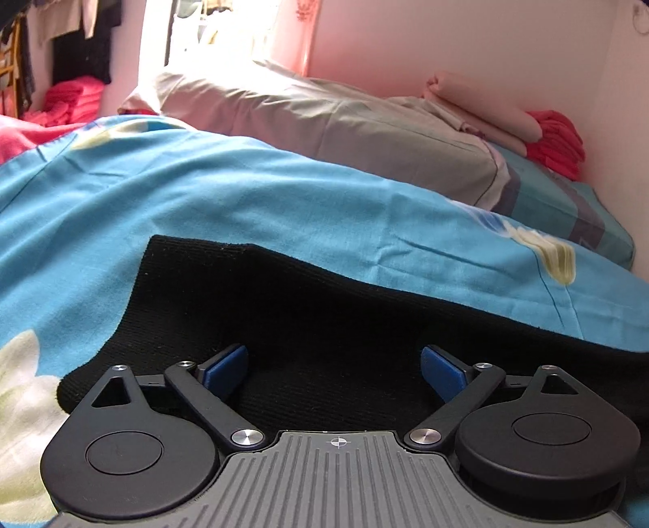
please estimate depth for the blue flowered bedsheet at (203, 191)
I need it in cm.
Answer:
Roughly 22.7 cm from the viewpoint.
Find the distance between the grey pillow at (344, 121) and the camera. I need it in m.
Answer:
I'd estimate 0.672 m.
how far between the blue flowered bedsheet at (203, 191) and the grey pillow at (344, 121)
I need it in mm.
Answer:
The distance is about 557 mm.
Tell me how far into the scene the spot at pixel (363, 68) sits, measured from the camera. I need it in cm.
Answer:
Depth: 109.6 cm.
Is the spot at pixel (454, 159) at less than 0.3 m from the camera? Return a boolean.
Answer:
false
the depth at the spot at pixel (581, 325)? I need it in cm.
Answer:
Somewhere near 23.4 cm.
